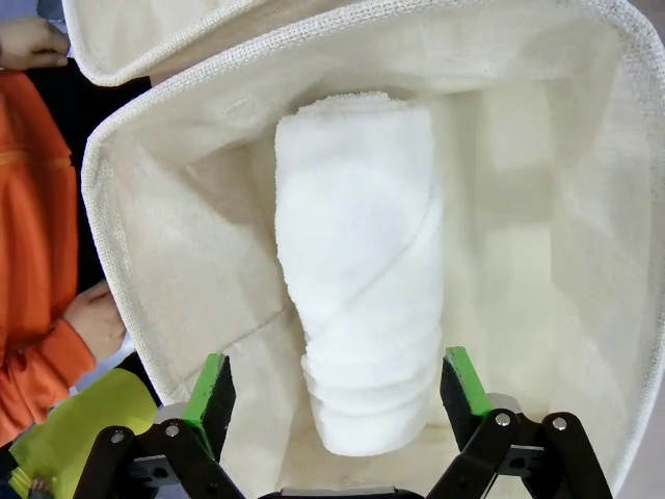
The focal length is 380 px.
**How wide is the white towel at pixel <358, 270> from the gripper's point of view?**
0.077 m

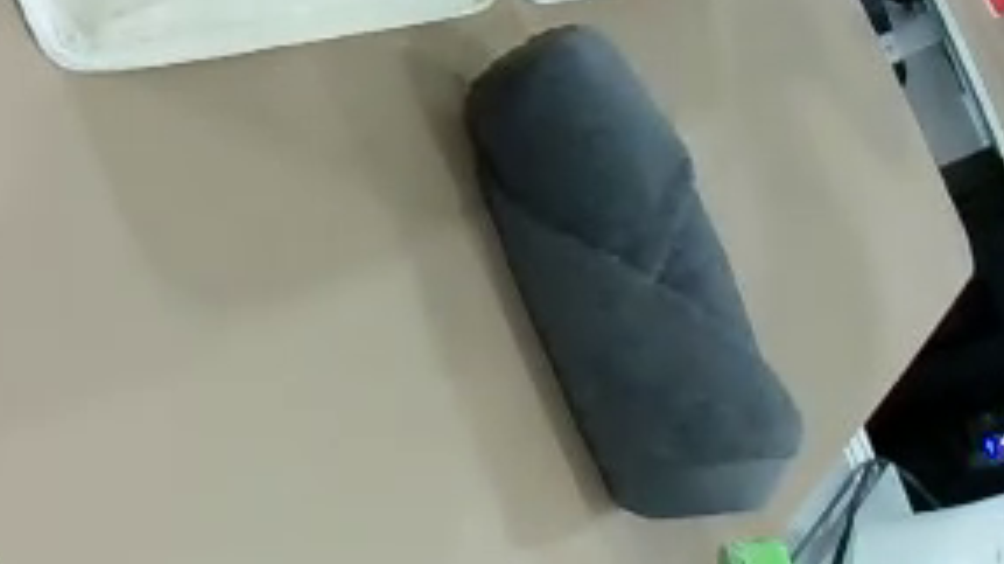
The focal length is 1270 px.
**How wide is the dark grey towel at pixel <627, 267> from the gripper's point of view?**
0.090 m

